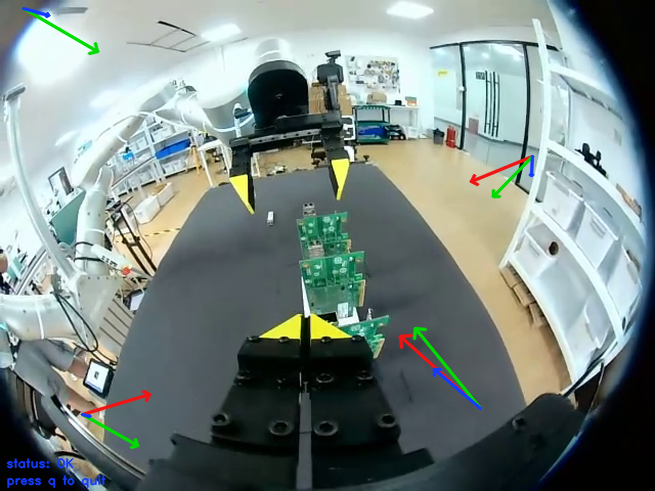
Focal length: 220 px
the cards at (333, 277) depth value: 0.226 m.
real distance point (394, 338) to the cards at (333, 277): 0.143 m.
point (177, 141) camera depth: 3.578 m.
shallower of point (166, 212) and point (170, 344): Point (170, 344).
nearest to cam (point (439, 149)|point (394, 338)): Point (394, 338).
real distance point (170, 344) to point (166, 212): 2.961 m.
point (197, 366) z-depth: 0.256 m.
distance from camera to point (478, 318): 0.254 m.
